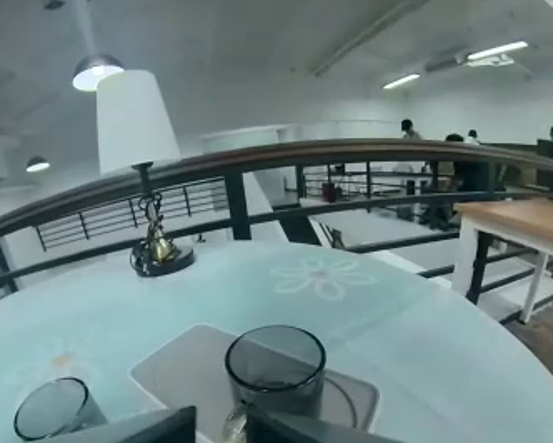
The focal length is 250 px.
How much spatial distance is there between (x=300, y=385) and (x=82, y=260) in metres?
0.996

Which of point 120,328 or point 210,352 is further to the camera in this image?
point 120,328

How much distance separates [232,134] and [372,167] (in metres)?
2.841

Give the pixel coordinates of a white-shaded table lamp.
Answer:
(139,152)

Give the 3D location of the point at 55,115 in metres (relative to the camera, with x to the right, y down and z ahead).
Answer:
(-3.469, -2.034, 3.250)

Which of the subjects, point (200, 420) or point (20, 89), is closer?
point (200, 420)

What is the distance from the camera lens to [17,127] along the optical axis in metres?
2.937

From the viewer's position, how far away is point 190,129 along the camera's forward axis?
4.942 metres

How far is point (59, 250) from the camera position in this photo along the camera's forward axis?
4.379 m

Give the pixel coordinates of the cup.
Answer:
(272,367)

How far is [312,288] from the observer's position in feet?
1.100

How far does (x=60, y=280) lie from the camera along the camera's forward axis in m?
0.456

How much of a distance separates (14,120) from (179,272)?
16.335 feet

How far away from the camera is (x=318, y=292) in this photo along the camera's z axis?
1.067ft

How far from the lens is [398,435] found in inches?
4.73

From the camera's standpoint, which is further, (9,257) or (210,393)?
(9,257)

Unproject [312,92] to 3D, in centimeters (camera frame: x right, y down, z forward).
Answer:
(77.7, -262.7, 521.8)

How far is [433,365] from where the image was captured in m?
0.180

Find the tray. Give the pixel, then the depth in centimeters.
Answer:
(180,363), 17.0 centimeters

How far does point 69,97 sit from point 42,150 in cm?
129.5
